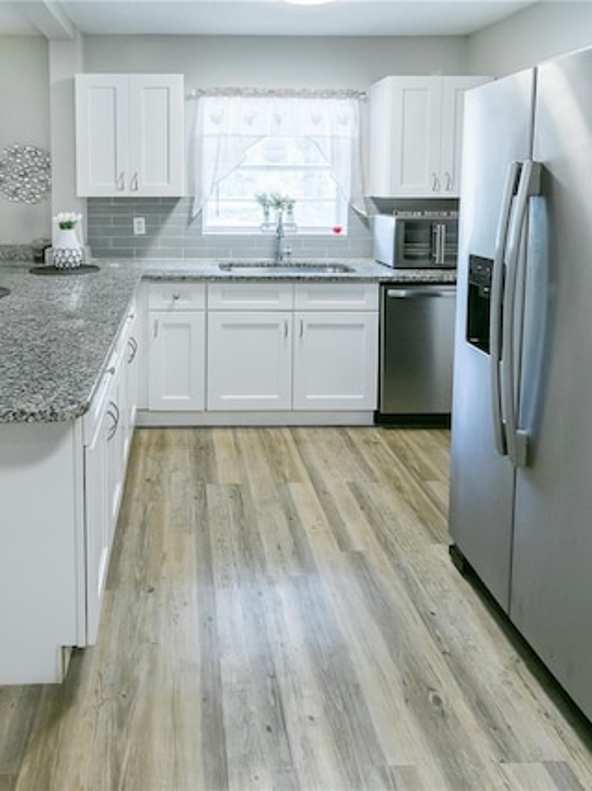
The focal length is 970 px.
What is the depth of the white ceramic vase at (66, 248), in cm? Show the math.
Opposite edges: (66, 228), (66, 269)
Actual size ≈ 21.4 cm
Size in pixels = 269 − 228 = 41 px
Distance = focal length × actual size ÷ size in pixels = 970 × 21.4 ÷ 41 = 506.3 cm
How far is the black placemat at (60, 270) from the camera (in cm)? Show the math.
Opposite edges: (29, 271), (99, 268)
Actual size ≈ 35.9 cm
Size in pixels = √((99 − 29)² + (271 − 268)²) = 70 px
Distance = focal length × actual size ÷ size in pixels = 970 × 35.9 ÷ 70 = 497.5 cm
